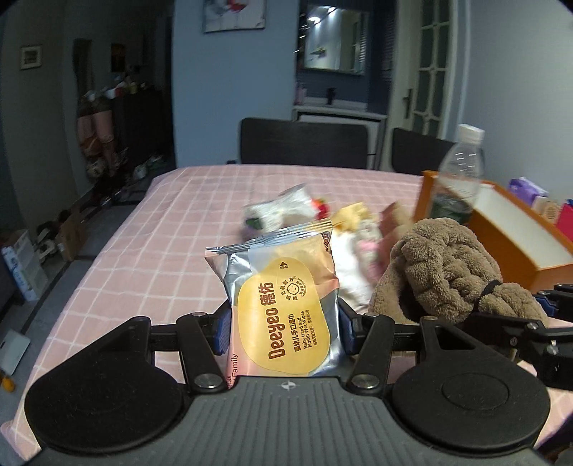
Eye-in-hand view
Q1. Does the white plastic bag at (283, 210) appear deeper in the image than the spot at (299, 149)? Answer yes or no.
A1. no

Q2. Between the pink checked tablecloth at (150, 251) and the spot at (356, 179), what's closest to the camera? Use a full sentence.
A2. Between the pink checked tablecloth at (150, 251) and the spot at (356, 179), the one that comes first in depth is the pink checked tablecloth at (150, 251).

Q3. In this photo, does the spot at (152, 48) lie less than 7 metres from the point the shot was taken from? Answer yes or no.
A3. yes

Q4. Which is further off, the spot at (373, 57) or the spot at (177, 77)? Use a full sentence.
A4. For the spot at (373, 57) versus the spot at (177, 77), the deeper object is the spot at (373, 57).

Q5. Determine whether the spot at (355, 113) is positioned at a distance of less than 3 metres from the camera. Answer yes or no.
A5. yes

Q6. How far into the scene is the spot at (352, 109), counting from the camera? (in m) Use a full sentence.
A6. In camera coordinates, the spot at (352, 109) has a depth of 2.28 metres.

